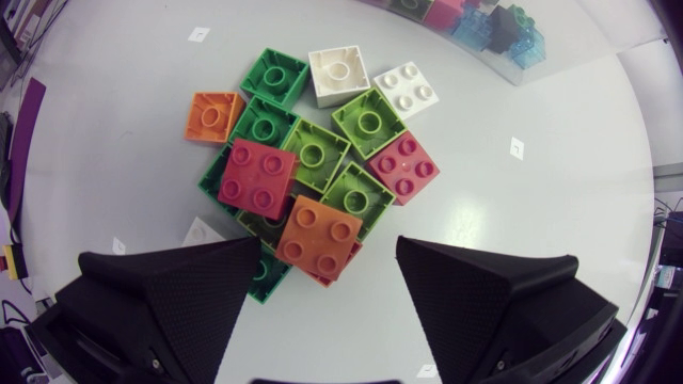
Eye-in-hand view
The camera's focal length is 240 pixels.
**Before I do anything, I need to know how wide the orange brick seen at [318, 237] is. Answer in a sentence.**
The orange brick seen at [318, 237] is roughly 3.2 cm across.

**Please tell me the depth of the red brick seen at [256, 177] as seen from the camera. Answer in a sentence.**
From where the picture was taken, the red brick seen at [256, 177] is about 10.7 cm away.

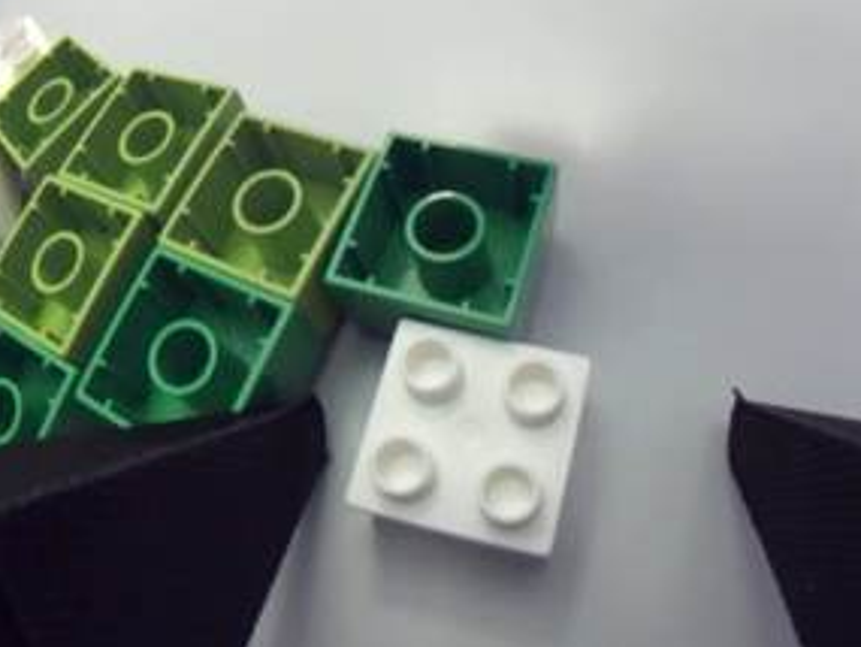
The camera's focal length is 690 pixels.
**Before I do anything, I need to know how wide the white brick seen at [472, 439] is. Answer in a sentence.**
The white brick seen at [472, 439] is roughly 3.1 cm across.

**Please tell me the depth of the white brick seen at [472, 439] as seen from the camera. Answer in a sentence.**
From where the picture was taken, the white brick seen at [472, 439] is about 9.8 cm away.

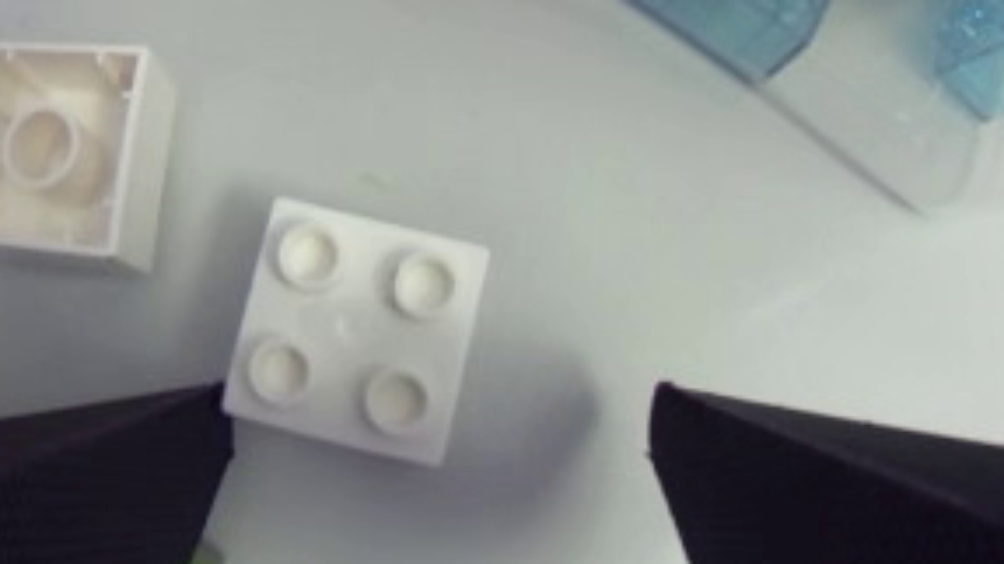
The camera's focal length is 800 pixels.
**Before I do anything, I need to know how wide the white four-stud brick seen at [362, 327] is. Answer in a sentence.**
The white four-stud brick seen at [362, 327] is roughly 3.1 cm across.

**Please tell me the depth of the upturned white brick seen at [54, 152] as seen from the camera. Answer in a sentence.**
From where the picture was taken, the upturned white brick seen at [54, 152] is about 10.8 cm away.

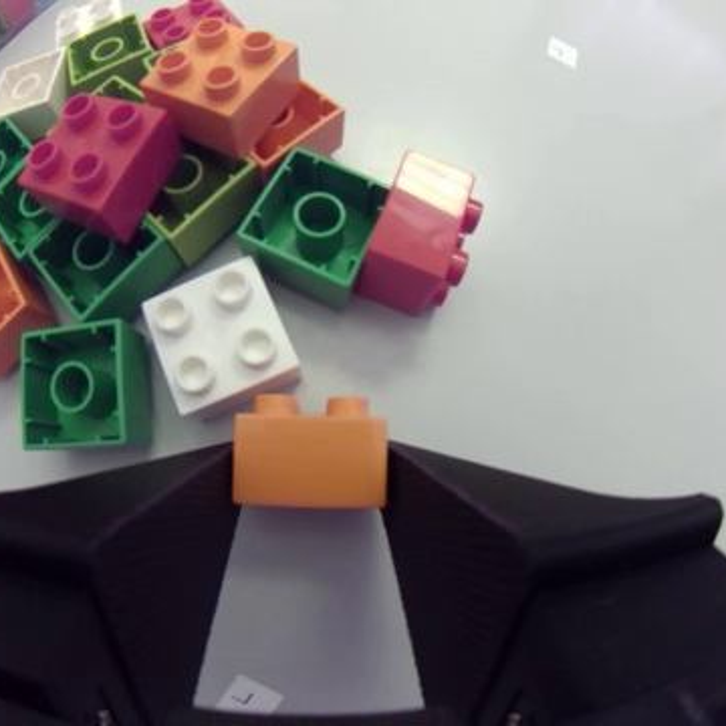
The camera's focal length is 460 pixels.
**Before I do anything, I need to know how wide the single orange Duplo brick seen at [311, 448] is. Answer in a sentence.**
The single orange Duplo brick seen at [311, 448] is roughly 1.9 cm across.

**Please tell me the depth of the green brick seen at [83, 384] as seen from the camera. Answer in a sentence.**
From where the picture was taken, the green brick seen at [83, 384] is about 11.5 cm away.

